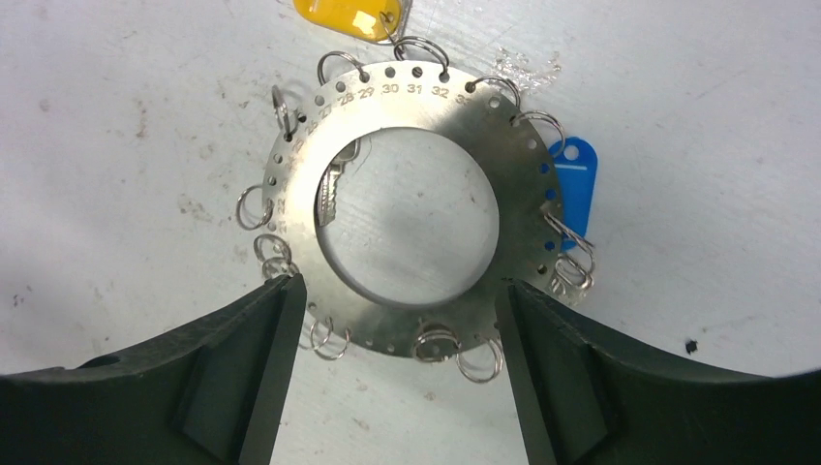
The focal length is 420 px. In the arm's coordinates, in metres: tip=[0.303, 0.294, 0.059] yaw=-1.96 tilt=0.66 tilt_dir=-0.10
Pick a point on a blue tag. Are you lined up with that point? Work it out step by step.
Blue tag: pixel (573, 179)
Going straight down, the gripper lands at: (424, 243)
Gap right in the image ~ 0.064 m
Gap up in the image ~ 0.032 m
Image right, in the arm's axes = (cos(yaw), sin(yaw)) = (cos(-1.96), sin(-1.96)) = (-0.379, -0.925)
Image up, in the arm's axes = (-sin(yaw), cos(yaw)) = (0.925, -0.379)
Move = gap right * image right + gap up * image up = 0.064 * (-0.379, -0.925) + 0.032 * (0.925, -0.379) = (0.005, -0.071) m
Target = tip + move = (0.303, 0.294) + (0.005, -0.071) = (0.308, 0.223) m
Length of the move = sqrt(0.005**2 + (-0.071)**2) = 0.071 m
Lined up (within 0.02 m)? 0.071 >= 0.02, so no
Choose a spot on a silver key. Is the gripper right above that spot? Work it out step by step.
Silver key: pixel (331, 189)
Going straight down, the gripper lands at: (424, 243)
Gap right in the image ~ -0.046 m
Gap up in the image ~ 0.024 m
Image right, in the arm's axes = (cos(yaw), sin(yaw)) = (cos(-1.96), sin(-1.96)) = (-0.379, -0.925)
Image up, in the arm's axes = (-sin(yaw), cos(yaw)) = (0.925, -0.379)
Move = gap right * image right + gap up * image up = -0.046 * (-0.379, -0.925) + 0.024 * (0.925, -0.379) = (0.040, 0.033) m
Target = tip + move = (0.303, 0.294) + (0.040, 0.033) = (0.343, 0.327) m
Length of the move = sqrt(0.040**2 + 0.033**2) = 0.052 m
Lined up (within 0.02 m)? 0.052 >= 0.02, so no
